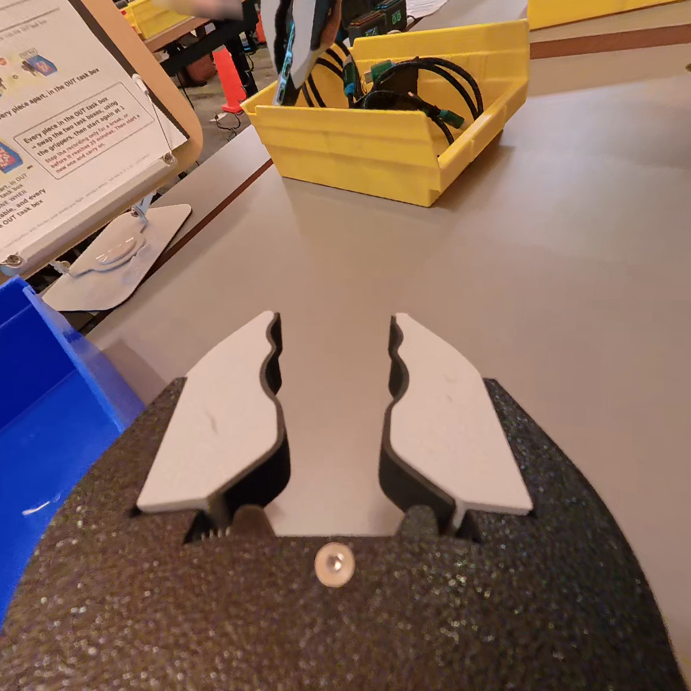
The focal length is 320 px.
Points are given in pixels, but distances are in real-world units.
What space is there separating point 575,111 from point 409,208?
0.258 meters

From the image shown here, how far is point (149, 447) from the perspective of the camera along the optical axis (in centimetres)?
7.1

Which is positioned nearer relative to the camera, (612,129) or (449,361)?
(449,361)

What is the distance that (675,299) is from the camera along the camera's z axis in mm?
243

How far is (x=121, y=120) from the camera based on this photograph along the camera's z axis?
350 millimetres

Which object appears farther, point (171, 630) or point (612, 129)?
point (612, 129)

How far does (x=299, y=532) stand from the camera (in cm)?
21.1

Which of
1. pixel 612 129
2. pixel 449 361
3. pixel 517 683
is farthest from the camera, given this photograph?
pixel 612 129

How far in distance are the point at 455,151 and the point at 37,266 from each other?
0.446 meters

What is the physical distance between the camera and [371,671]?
0.132 ft

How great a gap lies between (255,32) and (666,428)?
622.7cm

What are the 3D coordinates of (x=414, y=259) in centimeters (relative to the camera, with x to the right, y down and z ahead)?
(7.0, -8.8, 33.1)

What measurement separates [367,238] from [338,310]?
0.352 feet

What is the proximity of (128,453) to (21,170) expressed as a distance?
41.0 cm

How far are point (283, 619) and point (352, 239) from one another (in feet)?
1.204

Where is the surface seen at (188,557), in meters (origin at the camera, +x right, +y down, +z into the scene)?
(-0.024, 0.033, 0.050)

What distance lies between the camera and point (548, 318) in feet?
0.846

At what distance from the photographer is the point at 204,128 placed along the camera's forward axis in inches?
114.74

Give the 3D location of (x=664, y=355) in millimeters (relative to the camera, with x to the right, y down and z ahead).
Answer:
(213, 6, 222)

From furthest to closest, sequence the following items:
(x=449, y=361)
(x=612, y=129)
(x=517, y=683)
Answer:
(x=612, y=129), (x=449, y=361), (x=517, y=683)

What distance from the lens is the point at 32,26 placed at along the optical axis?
30.6 centimetres

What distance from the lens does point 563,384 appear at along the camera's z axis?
0.227 meters
